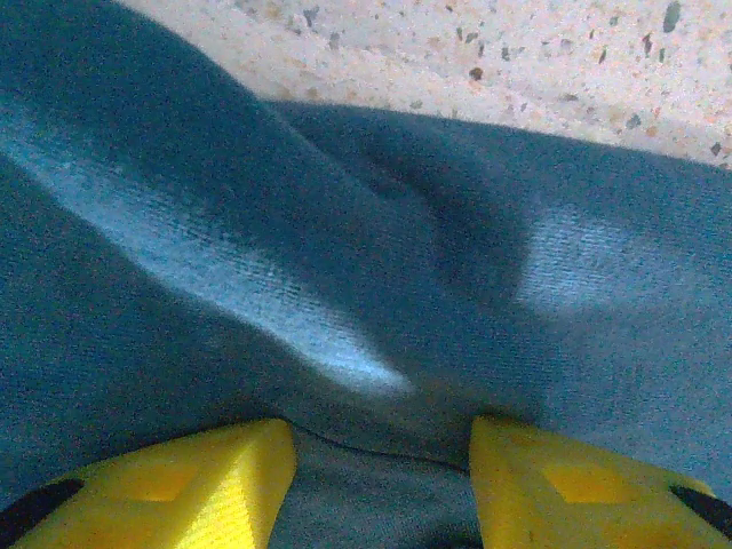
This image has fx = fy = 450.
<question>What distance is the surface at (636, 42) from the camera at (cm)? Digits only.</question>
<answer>8.5</answer>
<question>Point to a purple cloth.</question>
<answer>Can't see any purple cloth.</answer>
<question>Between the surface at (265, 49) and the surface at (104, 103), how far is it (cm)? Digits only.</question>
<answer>2.7</answer>
